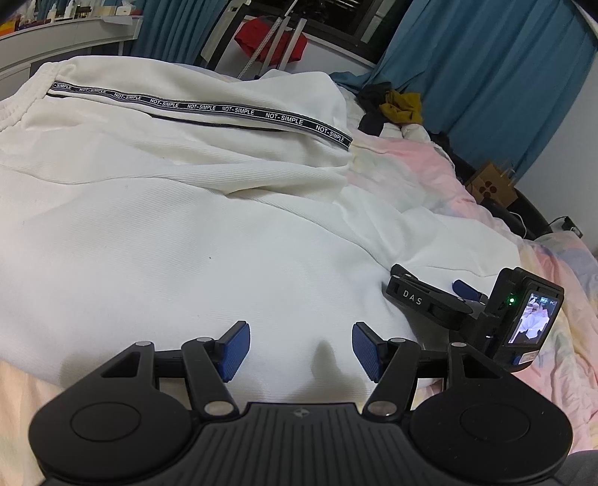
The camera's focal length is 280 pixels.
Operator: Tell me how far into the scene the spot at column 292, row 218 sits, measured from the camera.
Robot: 0.259 m
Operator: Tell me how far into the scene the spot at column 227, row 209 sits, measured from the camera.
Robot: 0.217 m
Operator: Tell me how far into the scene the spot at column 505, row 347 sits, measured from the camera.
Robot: 0.202 m
